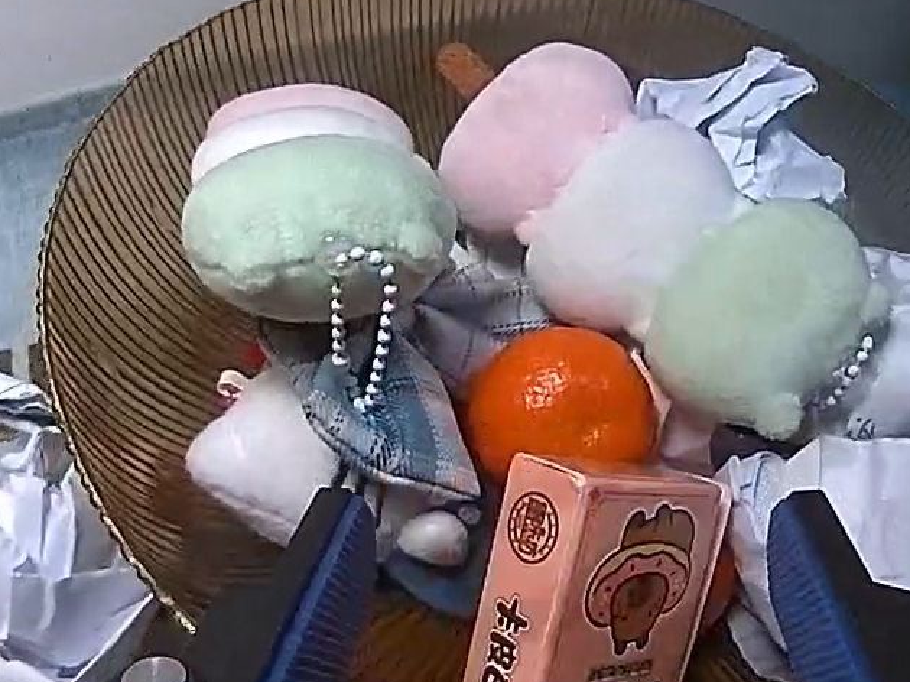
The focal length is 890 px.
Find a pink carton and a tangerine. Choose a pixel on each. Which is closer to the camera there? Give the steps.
Pink carton: at (587, 616), depth ≈ 14.1 cm
Tangerine: at (558, 399), depth ≈ 17.7 cm
Comparison: 14.1 < 17.7
Closer to the camera: pink carton
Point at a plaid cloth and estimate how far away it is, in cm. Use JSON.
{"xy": [399, 385], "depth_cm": 16.9}
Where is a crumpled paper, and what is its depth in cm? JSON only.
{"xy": [9, 544], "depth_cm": 13.3}
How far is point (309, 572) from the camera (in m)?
0.093
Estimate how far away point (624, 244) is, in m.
0.193
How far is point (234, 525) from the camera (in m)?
0.166
